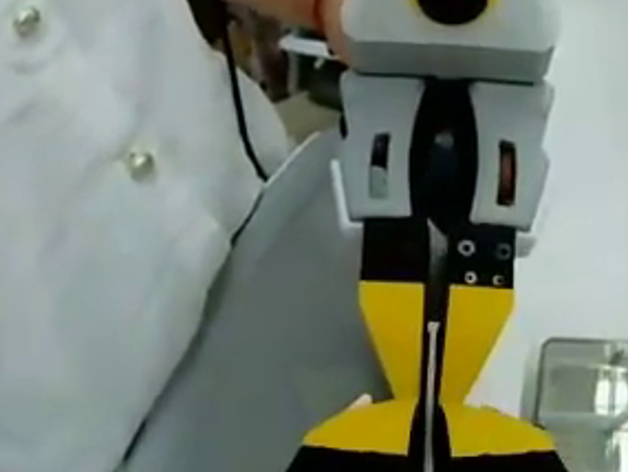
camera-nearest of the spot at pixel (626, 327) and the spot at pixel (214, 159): the spot at pixel (214, 159)
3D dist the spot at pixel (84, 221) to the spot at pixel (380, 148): 0.126 metres
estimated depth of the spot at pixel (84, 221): 0.182 metres
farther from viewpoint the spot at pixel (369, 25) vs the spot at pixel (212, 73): the spot at pixel (212, 73)
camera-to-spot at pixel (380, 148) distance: 0.163 metres
